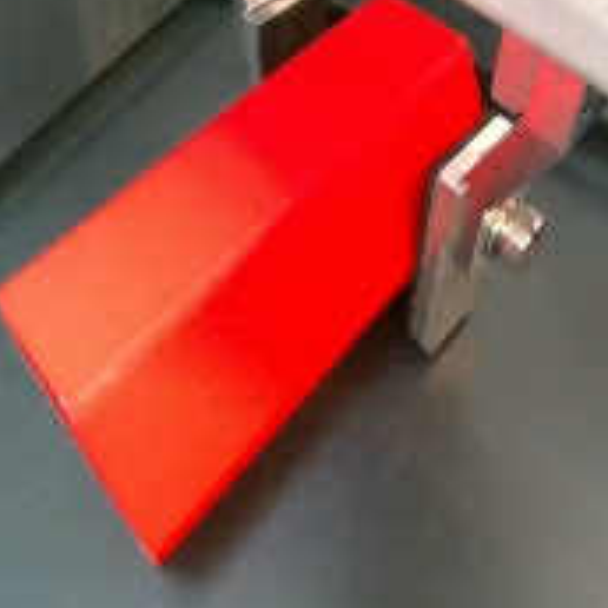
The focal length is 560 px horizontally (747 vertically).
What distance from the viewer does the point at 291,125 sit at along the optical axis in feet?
0.403

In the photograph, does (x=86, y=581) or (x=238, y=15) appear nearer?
(x=86, y=581)

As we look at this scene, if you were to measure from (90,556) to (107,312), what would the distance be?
0.139 ft

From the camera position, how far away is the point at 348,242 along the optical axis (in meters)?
0.121

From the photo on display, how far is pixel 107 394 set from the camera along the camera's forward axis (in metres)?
0.095

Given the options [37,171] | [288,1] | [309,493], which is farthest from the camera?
[37,171]

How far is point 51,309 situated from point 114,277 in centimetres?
1.2

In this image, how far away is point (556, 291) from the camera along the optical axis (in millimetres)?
146

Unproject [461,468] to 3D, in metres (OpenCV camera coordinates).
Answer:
(0.035, 0.028, 0.122)

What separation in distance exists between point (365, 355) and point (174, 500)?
2.14 inches

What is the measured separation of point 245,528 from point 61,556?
0.039m

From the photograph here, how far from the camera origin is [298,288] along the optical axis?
0.379 ft

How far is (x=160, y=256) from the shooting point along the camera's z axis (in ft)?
0.353

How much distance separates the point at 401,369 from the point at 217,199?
0.179 feet

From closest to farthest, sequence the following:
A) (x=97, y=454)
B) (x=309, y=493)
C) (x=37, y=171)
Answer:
1. (x=97, y=454)
2. (x=309, y=493)
3. (x=37, y=171)

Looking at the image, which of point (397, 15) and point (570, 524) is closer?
point (570, 524)

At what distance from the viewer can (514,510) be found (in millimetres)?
117

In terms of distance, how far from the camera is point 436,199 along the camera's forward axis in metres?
0.117

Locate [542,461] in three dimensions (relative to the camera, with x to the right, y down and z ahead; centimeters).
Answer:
(5.4, 2.7, 12.2)

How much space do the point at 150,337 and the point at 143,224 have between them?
0.022 meters

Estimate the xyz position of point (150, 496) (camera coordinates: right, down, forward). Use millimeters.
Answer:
(-29, 27, 104)

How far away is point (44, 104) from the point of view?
0.577 ft

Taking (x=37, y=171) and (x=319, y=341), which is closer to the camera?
(x=319, y=341)
